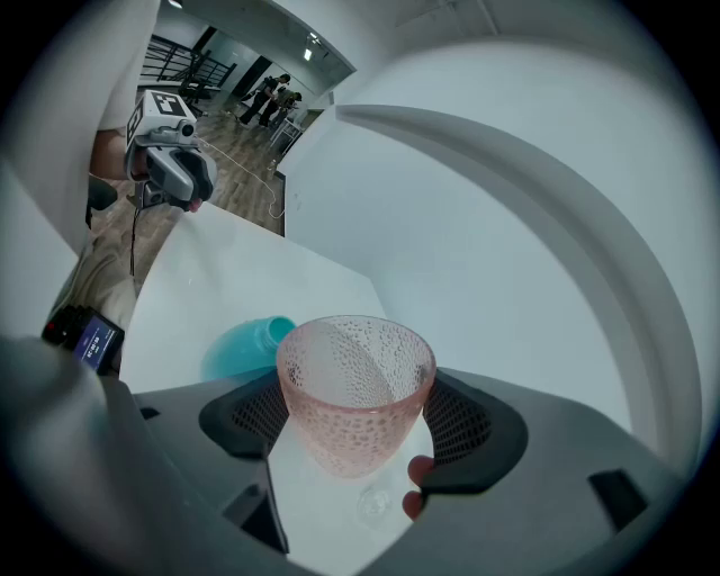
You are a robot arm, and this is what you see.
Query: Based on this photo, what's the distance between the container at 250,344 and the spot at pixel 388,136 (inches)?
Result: 59.0 inches
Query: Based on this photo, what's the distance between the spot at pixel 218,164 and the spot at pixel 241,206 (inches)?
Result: 30.9 inches
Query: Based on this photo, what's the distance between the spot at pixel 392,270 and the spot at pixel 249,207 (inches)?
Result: 66.8 inches
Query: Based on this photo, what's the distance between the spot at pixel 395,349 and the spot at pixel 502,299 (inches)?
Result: 20.1 inches
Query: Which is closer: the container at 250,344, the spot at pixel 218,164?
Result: The container at 250,344
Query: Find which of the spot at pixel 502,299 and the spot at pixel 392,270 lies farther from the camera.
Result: The spot at pixel 392,270
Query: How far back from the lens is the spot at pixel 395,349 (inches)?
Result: 3.9 inches
